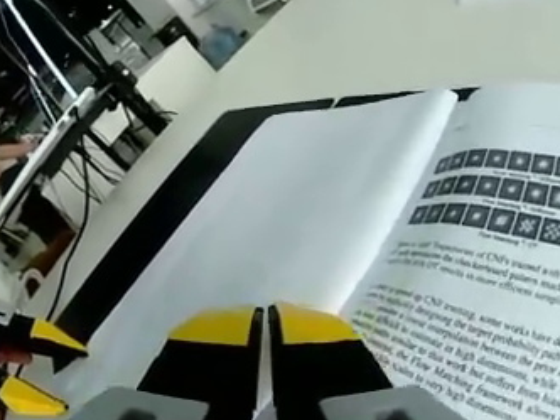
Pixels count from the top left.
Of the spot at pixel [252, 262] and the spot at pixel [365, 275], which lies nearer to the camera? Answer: Should be the spot at pixel [365, 275].
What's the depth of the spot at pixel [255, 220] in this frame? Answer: Close to 211 millimeters.
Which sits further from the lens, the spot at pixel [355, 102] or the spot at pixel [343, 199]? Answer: That's the spot at pixel [355, 102].
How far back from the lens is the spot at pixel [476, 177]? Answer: The depth is 117 millimeters.
